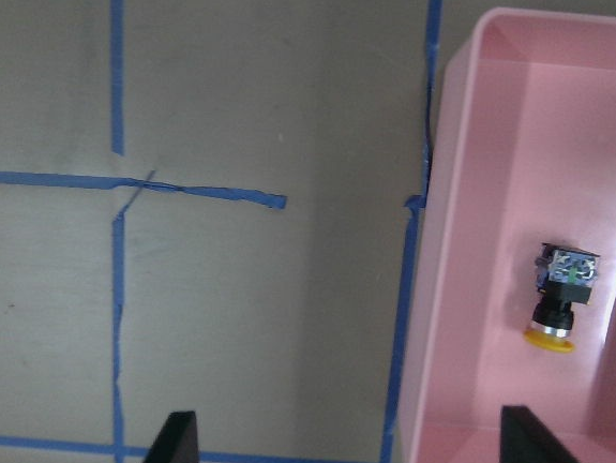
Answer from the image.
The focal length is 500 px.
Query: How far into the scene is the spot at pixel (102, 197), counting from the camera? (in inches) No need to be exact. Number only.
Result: 16
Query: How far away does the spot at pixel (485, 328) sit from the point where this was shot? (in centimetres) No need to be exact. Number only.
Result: 41
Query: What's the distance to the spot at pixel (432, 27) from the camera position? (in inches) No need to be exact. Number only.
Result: 15
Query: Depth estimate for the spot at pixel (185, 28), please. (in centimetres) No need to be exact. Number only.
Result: 38
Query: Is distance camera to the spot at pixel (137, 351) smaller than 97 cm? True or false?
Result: true
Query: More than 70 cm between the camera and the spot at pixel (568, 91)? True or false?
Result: false
